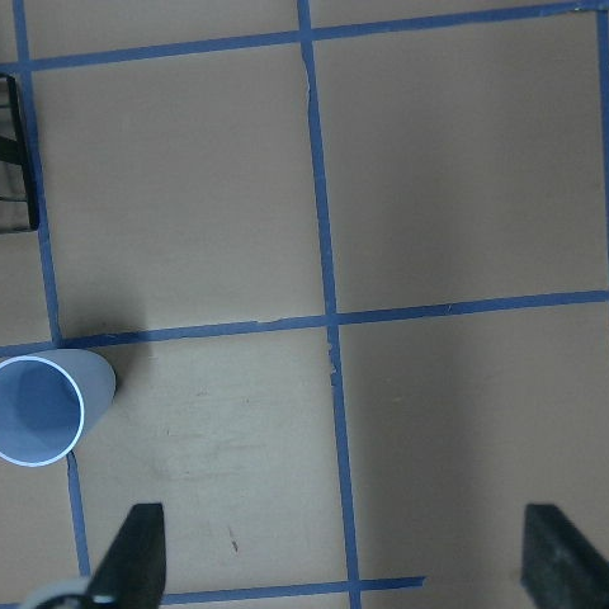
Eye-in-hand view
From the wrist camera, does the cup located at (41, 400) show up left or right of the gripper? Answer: Left.
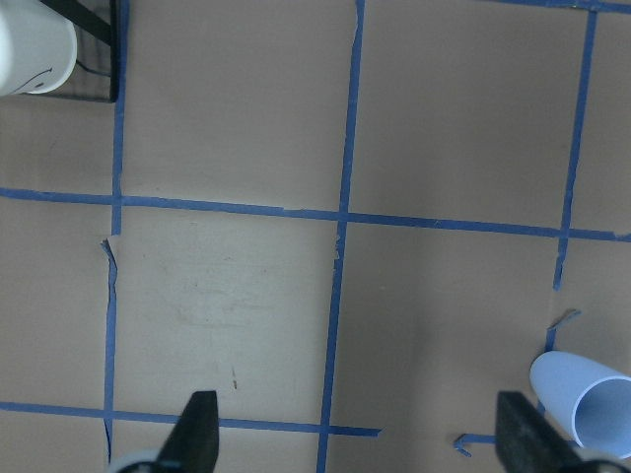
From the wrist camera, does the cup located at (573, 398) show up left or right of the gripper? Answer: Right.
